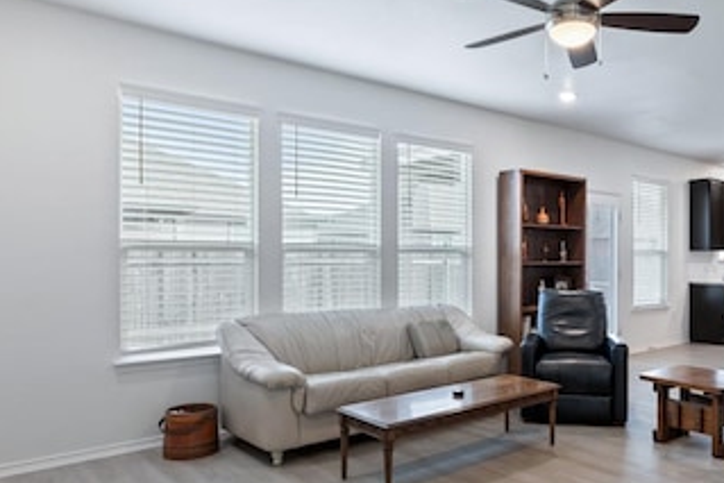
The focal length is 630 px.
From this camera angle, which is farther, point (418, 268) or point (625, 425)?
point (418, 268)

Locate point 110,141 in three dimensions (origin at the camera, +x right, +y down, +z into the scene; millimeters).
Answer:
(-1535, -622, 4442)

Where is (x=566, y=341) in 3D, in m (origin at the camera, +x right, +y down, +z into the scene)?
(1.70, 0.83, 4.93)

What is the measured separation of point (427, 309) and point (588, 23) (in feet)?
10.1

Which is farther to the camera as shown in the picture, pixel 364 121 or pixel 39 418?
pixel 364 121

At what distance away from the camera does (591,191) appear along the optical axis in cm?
723

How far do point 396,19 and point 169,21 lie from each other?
1.47 metres

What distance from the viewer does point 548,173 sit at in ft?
20.7

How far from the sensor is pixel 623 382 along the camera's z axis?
14.4 ft

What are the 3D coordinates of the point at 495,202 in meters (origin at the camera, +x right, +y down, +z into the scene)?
(1.40, -0.39, 6.29)

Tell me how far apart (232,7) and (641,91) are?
3440 mm

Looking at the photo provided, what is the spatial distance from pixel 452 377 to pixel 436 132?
7.83 feet

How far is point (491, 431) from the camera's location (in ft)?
14.6

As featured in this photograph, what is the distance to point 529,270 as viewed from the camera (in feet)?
21.2

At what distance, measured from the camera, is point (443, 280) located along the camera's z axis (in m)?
5.95

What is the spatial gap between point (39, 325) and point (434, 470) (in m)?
2.52

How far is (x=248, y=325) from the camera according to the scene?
466cm

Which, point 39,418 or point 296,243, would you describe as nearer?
point 39,418

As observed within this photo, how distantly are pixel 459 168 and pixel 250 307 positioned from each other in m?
2.44

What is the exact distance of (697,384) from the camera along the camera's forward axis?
370 cm

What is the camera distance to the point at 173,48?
467 centimetres

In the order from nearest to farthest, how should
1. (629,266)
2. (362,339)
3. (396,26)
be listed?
(396,26)
(362,339)
(629,266)

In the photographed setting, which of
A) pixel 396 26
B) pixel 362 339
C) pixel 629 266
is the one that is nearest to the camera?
pixel 396 26
